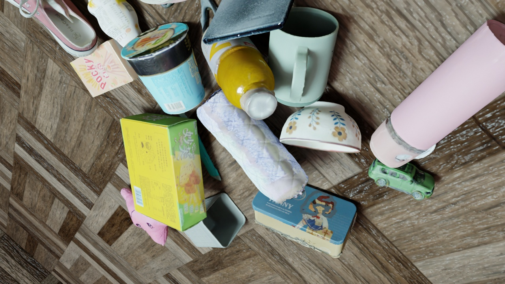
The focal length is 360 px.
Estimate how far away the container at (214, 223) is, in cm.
80.9
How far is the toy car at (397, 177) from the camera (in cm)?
52.0
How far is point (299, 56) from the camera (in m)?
0.42
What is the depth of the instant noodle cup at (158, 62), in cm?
59.2
